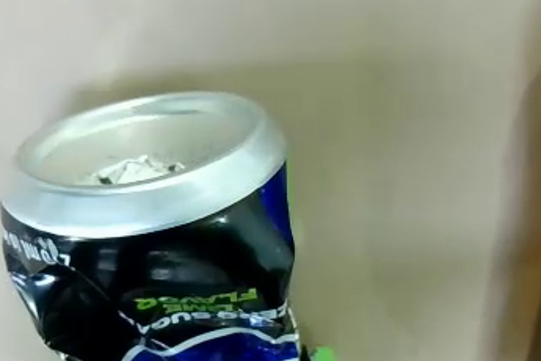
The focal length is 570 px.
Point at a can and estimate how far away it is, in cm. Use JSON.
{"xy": [149, 244], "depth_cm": 8.6}
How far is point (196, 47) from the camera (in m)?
0.114
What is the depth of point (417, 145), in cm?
12.6
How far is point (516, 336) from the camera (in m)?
0.156
